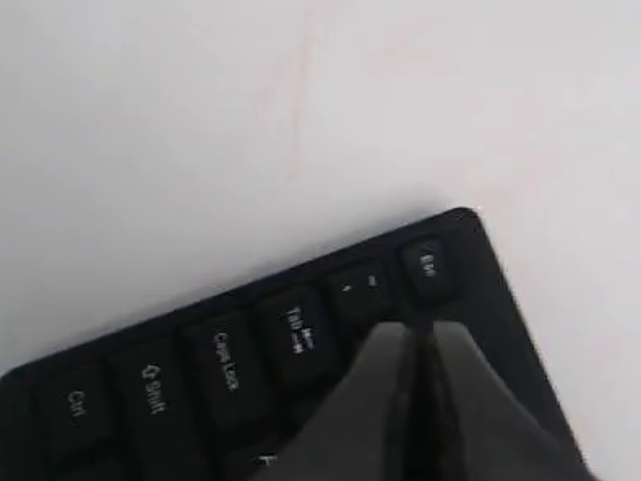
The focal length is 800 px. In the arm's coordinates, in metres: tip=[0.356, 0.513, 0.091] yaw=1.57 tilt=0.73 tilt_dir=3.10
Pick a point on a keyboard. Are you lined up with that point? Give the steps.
Keyboard: pixel (117, 434)
Going straight down, the gripper lands at: (389, 462)
Error right in the picture ≈ -0.068 m
Error up in the picture ≈ 0.006 m
Picture right, in the arm's axes = (cos(yaw), sin(yaw)) = (cos(1.57), sin(1.57)) = (0.001, 1.000)
Picture up, in the arm's axes = (-sin(yaw), cos(yaw)) = (-1.000, 0.001)
Move = error right × picture right + error up × picture up = -0.068 × (0.001, 1.000) + 0.006 × (-1.000, 0.001) = (-0.006, -0.068) m
Goal = tip + move = (0.356, 0.513) + (-0.006, -0.068) = (0.350, 0.445) m
Length of the move = √((-0.006)² + (-0.068)²) = 0.068 m
Lined up (within 0.02 m)? 0.068 ≥ 0.02, so no
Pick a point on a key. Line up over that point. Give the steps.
Key: pixel (229, 369)
Going straight down, the gripper lands at: (389, 462)
Error right in the picture ≈ -0.042 m
Error up in the picture ≈ 0.022 m
Picture right, in the arm's axes = (cos(yaw), sin(yaw)) = (cos(1.57), sin(1.57)) = (0.001, 1.000)
Picture up, in the arm's axes = (-sin(yaw), cos(yaw)) = (-1.000, 0.001)
Move = error right × picture right + error up × picture up = -0.042 × (0.001, 1.000) + 0.022 × (-1.000, 0.001) = (-0.022, -0.042) m
Goal = tip + move = (0.356, 0.513) + (-0.022, -0.042) = (0.334, 0.471) m
Length of the move = √((-0.022)² + (-0.042)²) = 0.047 m
Already lined up (within 0.02 m)? 0.047 ≥ 0.02, so no
